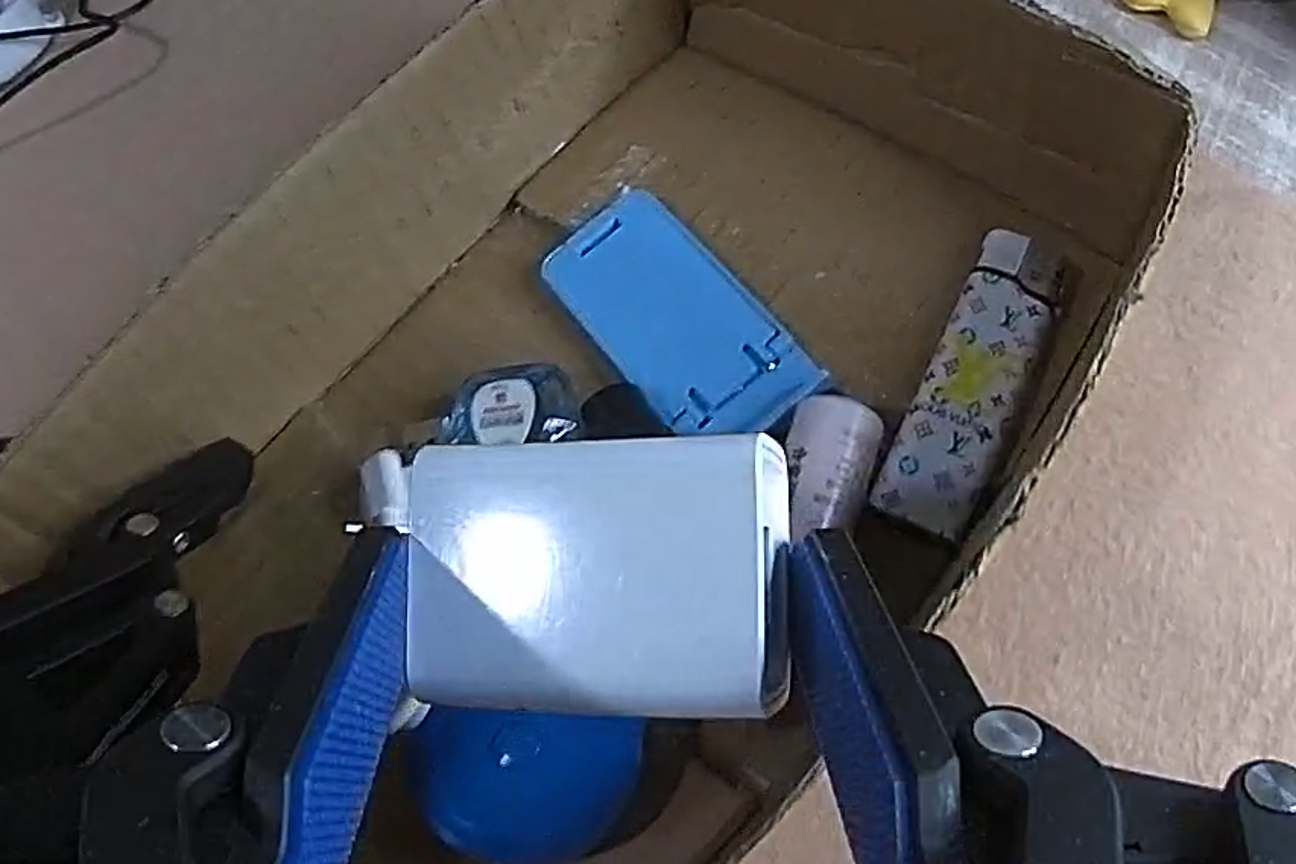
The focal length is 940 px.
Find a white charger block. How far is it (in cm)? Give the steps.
Position in the image: (590, 571)
Edges: (576, 442), (585, 712)
Size in pixels = √((585 - 576)² + (712 - 442)²) = 270 px
Real size ≈ 3.3 cm
Distance from the camera = focal length · real size / size in pixels = 940 · 3.3 / 270 = 11.5 cm
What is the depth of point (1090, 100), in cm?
19.8
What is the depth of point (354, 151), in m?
0.222
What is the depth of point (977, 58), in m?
0.219
